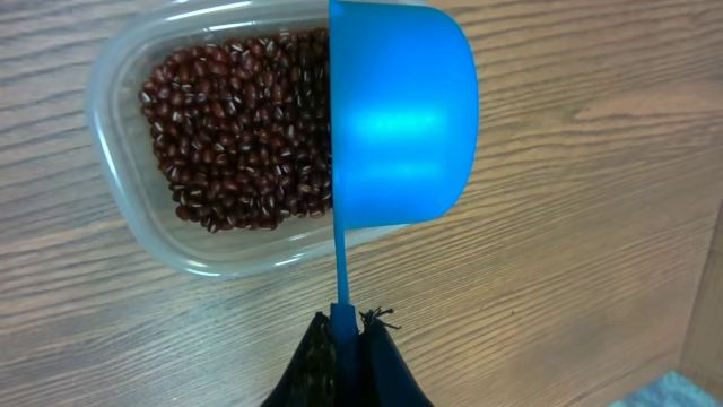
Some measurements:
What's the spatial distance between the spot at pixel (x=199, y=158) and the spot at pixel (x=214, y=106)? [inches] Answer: ~1.0in
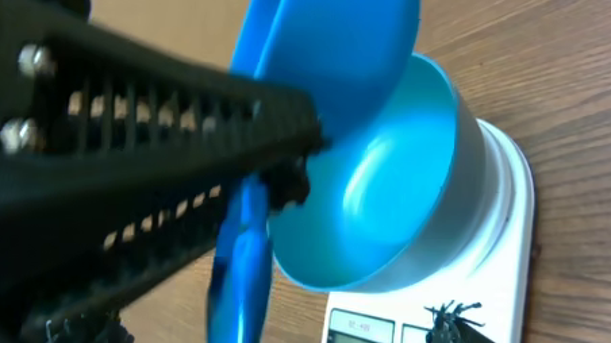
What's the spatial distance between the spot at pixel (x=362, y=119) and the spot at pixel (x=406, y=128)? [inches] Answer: ~8.5in
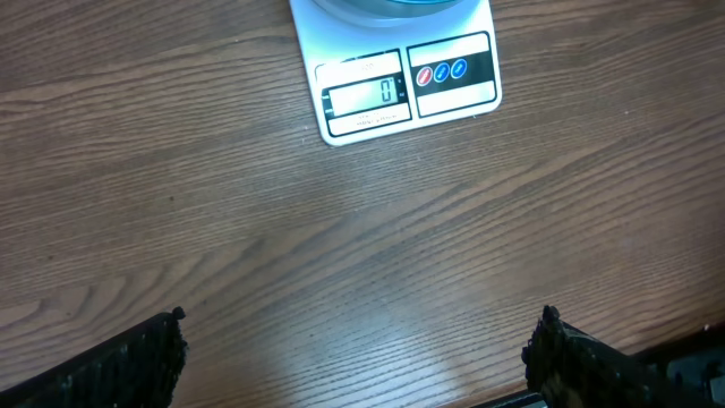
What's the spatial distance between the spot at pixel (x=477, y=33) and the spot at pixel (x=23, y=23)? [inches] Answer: ~13.7in
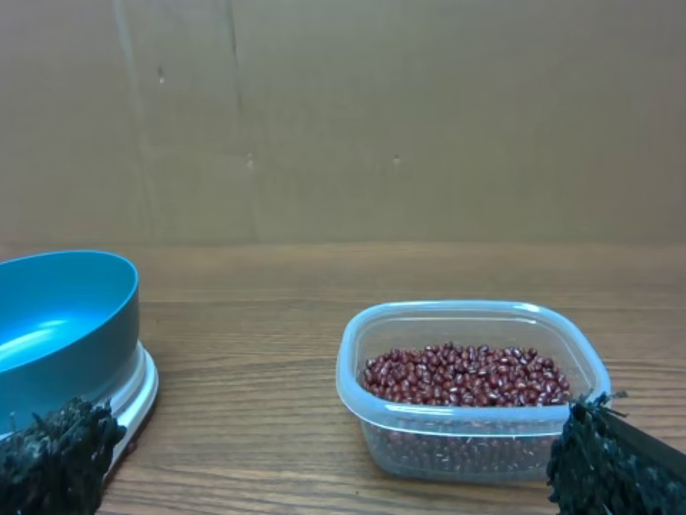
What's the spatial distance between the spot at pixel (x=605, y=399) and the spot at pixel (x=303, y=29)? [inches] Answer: ~19.2in
